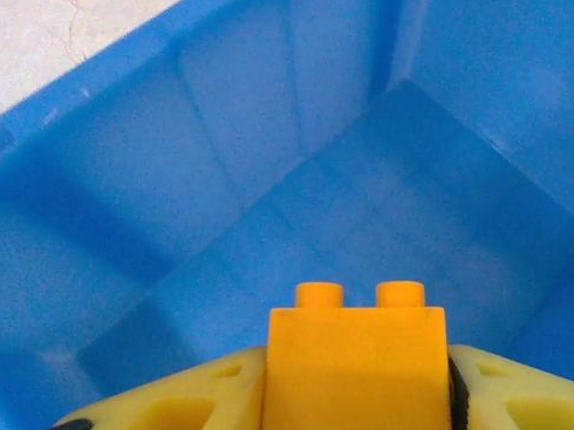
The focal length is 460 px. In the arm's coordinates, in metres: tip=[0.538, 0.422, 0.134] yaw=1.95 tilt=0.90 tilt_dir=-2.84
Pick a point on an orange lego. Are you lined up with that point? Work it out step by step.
Orange lego: pixel (359, 384)
Where the gripper would land if lowered straight down: (360, 370)
Offset right in the picture ≈ -0.002 m
Offset up in the picture ≈ -0.003 m
Picture right, in the arm's axes = (cos(yaw), sin(yaw)) = (cos(1.95), sin(1.95)) = (-0.370, 0.929)
Picture up, in the arm's axes = (-sin(yaw), cos(yaw)) = (-0.929, -0.370)
Move = offset right * picture right + offset up * picture up = -0.002 * (-0.370, 0.929) + (-0.003) * (-0.929, -0.370) = (0.004, -0.001) m
New position = tip + move = (0.538, 0.422) + (0.004, -0.001) = (0.542, 0.421) m
Length of the move = sqrt(0.004^2 + (-0.001)^2) = 0.004 m
Lined up (within 0.02 m)? 0.004 < 0.02, so yes
